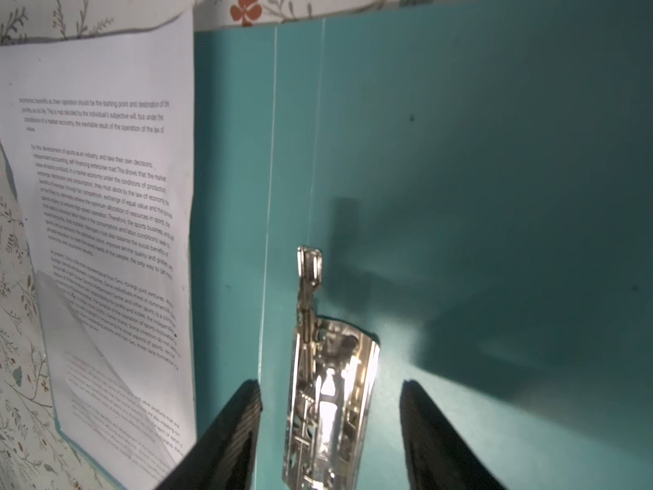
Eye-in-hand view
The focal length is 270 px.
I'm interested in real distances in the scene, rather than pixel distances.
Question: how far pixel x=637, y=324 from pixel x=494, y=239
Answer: 42mm

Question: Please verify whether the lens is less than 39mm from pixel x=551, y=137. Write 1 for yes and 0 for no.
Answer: 0

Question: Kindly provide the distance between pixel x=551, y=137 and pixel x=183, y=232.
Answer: 154mm

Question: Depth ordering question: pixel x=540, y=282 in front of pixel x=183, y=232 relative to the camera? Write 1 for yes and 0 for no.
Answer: 1

